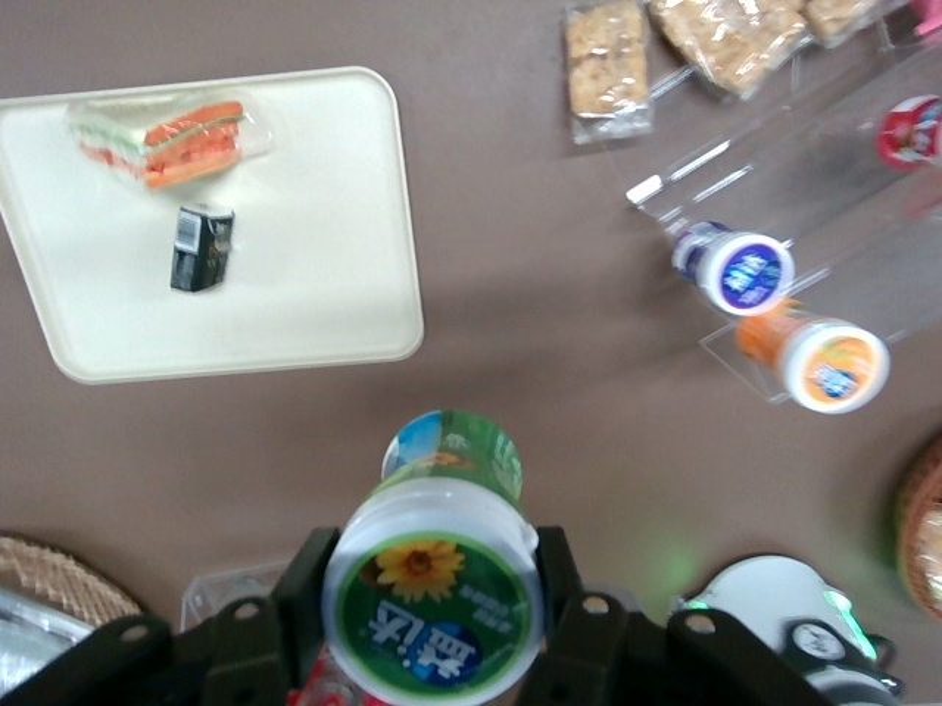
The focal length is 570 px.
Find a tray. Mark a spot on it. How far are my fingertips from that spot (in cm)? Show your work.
Where the fingertips would meet: at (441, 548), depth ~ 15.5 cm
Tray: at (318, 290), depth ~ 55.2 cm
Forward = object depth - fingertip depth = 55.2 - 15.5 = 39.7 cm
Right of the fingertips ~ -14.5 cm
Down from the fingertips ~ -11.5 cm
Distance = sqrt(forward**2 + right**2 + down**2) = sqrt(39.7**2 + (-14.5)**2 + (-11.5)**2) = 43.8 cm
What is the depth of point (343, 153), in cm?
51.1
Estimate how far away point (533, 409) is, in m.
0.593
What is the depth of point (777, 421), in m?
0.595
